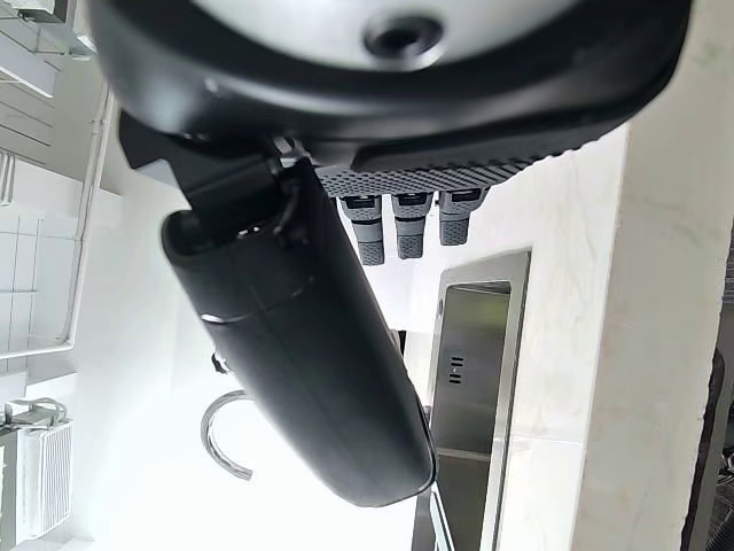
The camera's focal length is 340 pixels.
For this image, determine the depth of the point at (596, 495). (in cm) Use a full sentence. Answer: The distance between the lens and the point at (596, 495) is 16.9 centimeters.
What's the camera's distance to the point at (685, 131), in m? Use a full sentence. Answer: The depth of the point at (685, 131) is 0.164 meters.
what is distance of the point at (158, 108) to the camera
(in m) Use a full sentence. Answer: The point at (158, 108) is at a depth of 0.047 meters.
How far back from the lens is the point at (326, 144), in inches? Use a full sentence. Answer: The camera sees the point at (326, 144) at a depth of 2.3 inches.
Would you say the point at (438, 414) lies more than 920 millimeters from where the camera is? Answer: No
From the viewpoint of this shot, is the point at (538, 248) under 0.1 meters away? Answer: No
